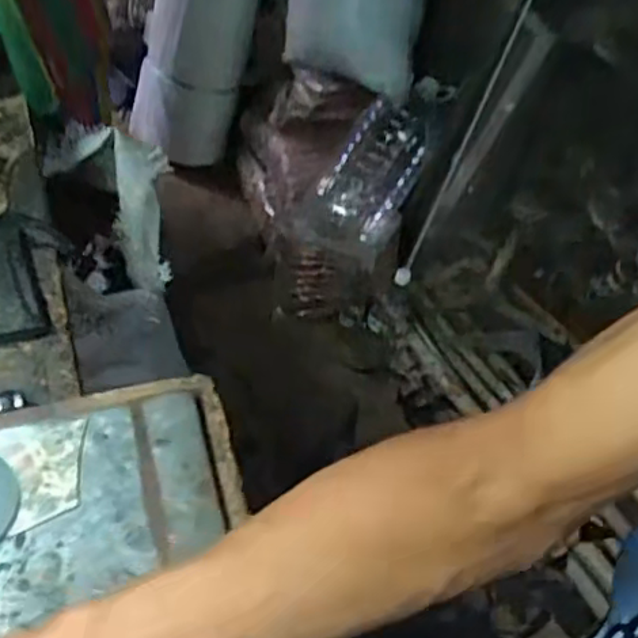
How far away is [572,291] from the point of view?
2.04m

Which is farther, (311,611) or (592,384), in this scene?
(311,611)

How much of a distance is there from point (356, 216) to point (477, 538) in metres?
1.50

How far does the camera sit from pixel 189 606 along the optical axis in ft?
1.24

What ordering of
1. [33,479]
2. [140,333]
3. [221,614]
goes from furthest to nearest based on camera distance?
1. [140,333]
2. [33,479]
3. [221,614]

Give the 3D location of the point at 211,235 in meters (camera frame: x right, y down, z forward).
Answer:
(-0.285, -0.219, 2.027)

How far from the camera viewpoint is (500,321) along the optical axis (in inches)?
71.18

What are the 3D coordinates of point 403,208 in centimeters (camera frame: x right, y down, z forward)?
(19.6, -26.0, 188.7)

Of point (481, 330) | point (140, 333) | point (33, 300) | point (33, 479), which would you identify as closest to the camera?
point (33, 479)

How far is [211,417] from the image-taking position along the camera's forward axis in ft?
2.03

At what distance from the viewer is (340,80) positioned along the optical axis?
6.291 ft

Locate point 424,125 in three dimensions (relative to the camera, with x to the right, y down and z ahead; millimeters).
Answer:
(240, -450, 1871)

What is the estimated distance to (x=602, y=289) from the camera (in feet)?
5.55

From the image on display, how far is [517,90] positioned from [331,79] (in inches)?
17.02

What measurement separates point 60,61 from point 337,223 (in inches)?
34.31

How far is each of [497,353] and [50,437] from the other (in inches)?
53.40

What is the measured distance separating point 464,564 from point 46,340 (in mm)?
456

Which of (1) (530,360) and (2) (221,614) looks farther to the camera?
(1) (530,360)

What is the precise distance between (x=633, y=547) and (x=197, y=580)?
22.2 cm

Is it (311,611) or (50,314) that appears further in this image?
(50,314)

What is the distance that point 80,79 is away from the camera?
1.13m

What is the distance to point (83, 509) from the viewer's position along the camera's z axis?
55.0 centimetres

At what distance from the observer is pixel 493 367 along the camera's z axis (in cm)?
179.6
